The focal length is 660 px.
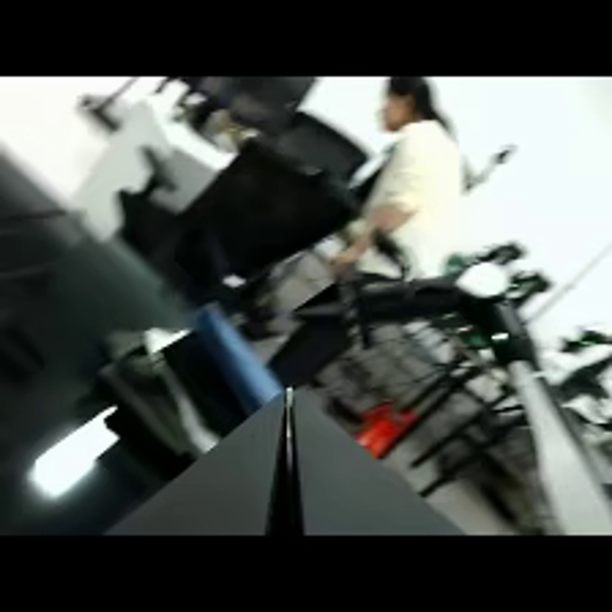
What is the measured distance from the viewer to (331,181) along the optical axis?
1.840m

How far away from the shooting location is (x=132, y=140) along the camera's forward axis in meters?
2.344

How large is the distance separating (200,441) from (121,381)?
14.3cm

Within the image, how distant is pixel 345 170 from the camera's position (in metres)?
1.894

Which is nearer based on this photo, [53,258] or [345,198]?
[53,258]

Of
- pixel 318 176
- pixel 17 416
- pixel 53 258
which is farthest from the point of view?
pixel 318 176

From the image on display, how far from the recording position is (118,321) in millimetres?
1056

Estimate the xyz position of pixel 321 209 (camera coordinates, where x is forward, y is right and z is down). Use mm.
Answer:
(1898, 103, -311)

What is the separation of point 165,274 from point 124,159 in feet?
2.208

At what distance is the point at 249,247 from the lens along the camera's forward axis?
197.2 cm

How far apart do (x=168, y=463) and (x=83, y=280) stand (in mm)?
361

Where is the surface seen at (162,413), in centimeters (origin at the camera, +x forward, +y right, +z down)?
(94.5, -17.7, 14.1)

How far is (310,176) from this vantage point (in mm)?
1794

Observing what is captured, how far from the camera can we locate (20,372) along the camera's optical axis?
82.1 centimetres

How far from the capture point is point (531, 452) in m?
3.512

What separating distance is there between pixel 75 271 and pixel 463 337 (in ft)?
5.355

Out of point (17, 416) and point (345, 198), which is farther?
point (345, 198)

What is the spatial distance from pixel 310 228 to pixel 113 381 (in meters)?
1.138

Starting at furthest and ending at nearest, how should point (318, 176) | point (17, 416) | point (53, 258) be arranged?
point (318, 176), point (53, 258), point (17, 416)

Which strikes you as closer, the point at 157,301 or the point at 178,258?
the point at 157,301

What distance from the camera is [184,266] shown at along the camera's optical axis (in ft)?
6.348

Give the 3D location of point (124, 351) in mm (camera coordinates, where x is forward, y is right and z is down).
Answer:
(991, -243, 52)

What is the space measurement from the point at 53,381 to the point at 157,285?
0.409 m
